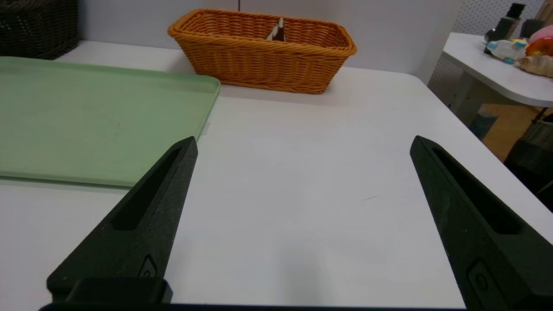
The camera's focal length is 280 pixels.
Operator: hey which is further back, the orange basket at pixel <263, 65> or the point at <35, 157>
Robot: the orange basket at pixel <263, 65>
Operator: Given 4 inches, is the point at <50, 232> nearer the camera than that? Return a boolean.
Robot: false
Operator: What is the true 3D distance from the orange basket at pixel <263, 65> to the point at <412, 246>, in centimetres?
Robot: around 33.0 centimetres
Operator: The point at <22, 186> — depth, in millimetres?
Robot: around 260 millimetres
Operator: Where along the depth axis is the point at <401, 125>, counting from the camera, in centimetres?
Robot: around 42.9 centimetres
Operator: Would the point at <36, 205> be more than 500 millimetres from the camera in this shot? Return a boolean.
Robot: false
